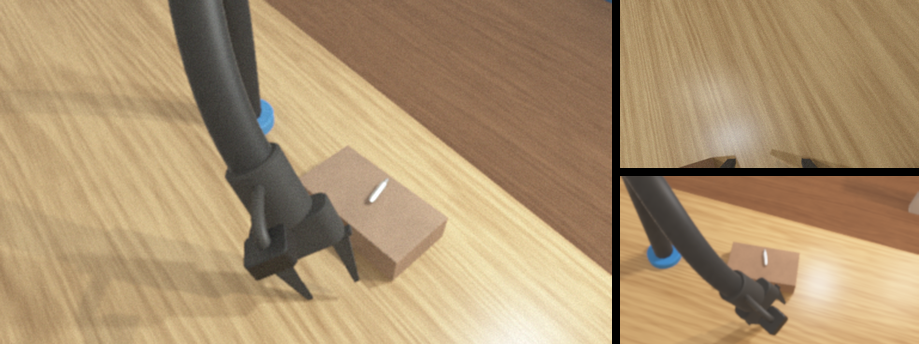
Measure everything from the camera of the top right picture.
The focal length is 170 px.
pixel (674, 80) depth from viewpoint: 9in
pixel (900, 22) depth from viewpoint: 5in
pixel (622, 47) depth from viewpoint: 13in
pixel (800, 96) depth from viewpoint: 6in
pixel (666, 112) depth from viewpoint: 9in
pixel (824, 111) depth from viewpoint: 6in
